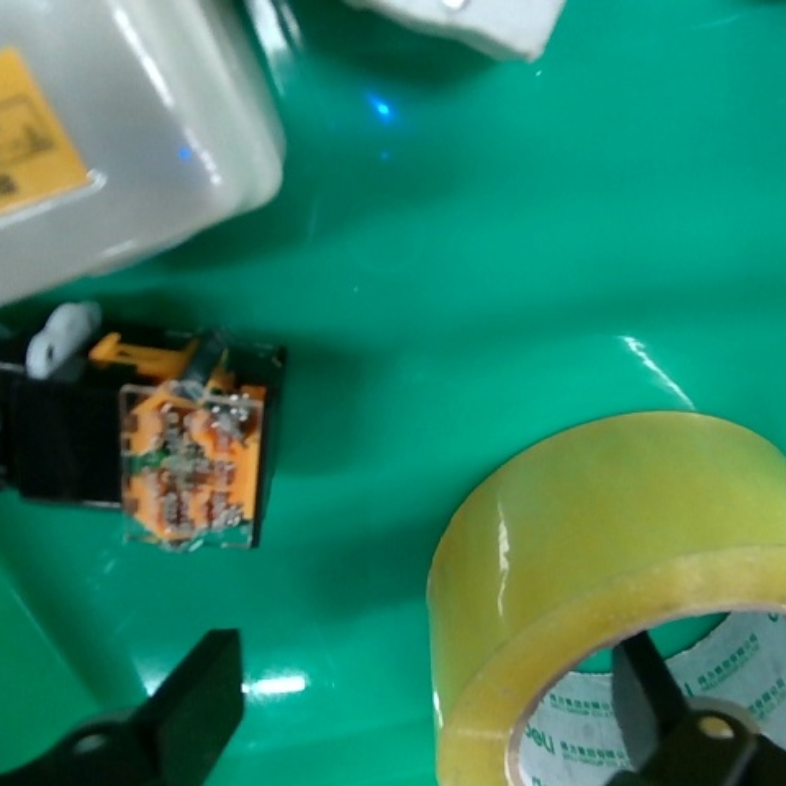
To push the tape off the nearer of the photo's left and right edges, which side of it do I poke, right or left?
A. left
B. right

A

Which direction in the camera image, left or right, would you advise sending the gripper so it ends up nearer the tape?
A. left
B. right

B

